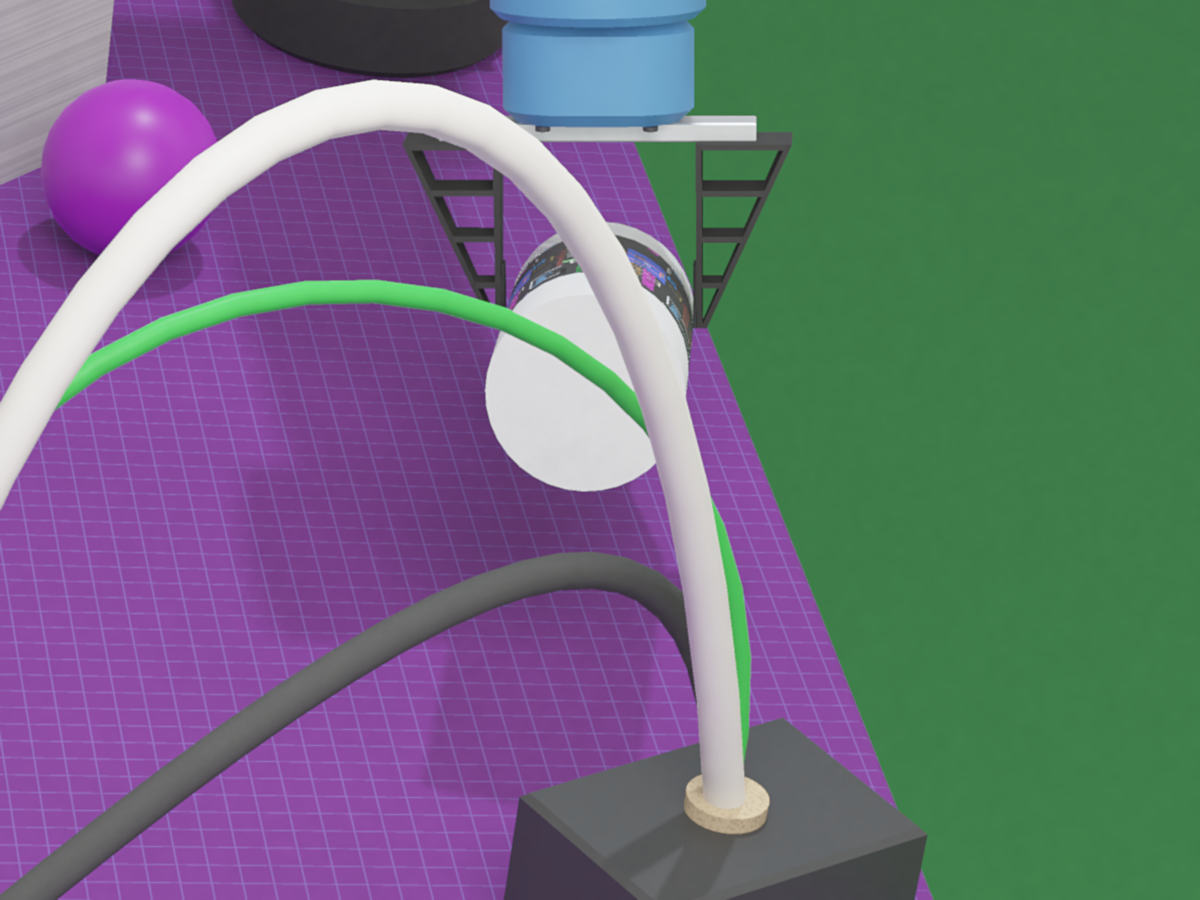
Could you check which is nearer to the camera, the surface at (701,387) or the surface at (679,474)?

the surface at (679,474)

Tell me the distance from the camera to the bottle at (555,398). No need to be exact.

5 feet

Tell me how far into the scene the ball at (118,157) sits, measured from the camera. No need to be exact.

6 feet

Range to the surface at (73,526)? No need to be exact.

6 feet

